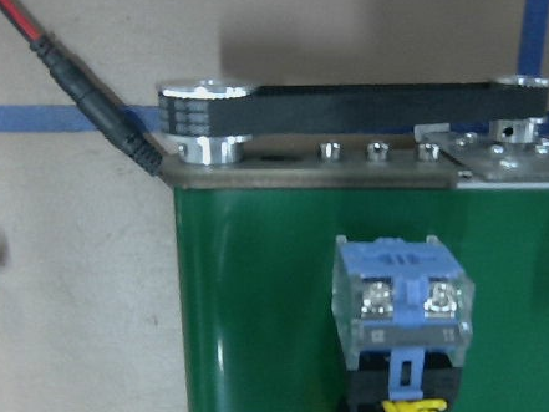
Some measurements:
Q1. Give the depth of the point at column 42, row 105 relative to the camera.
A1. Roughly 223 millimetres from the viewpoint.

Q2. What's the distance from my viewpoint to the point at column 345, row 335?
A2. Somewhere near 151 millimetres.

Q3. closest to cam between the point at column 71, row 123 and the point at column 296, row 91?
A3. It looks like the point at column 296, row 91 is nearer.

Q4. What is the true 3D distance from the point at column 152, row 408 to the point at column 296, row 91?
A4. The distance is about 172 millimetres.

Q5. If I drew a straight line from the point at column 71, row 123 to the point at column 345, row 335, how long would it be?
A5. Close to 136 millimetres.

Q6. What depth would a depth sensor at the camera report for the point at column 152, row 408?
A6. It's roughly 266 millimetres from the lens.

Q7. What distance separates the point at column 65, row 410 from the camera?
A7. Roughly 265 millimetres.

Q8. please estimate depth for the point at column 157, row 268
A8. 244 millimetres, roughly.

